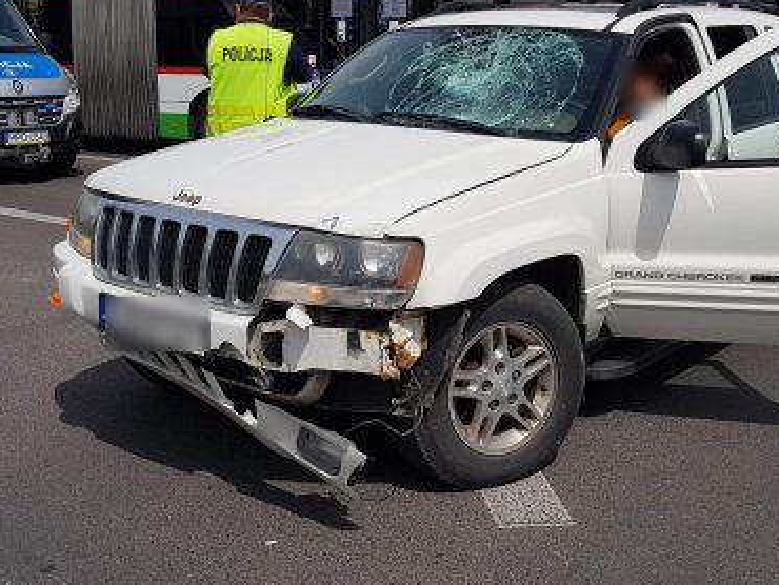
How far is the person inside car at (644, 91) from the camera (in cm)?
469.7
